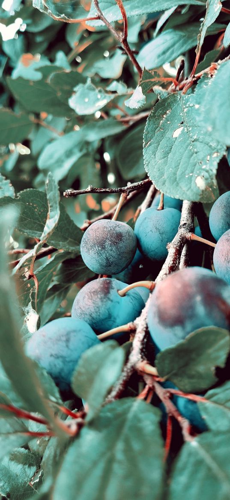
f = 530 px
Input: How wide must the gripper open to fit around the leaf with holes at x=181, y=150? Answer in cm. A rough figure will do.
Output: 4 centimeters wide.
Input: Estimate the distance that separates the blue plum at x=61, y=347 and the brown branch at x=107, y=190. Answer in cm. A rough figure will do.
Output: About 12 centimeters, straight-line.
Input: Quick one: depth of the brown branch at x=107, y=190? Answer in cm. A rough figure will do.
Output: About 30 centimeters.
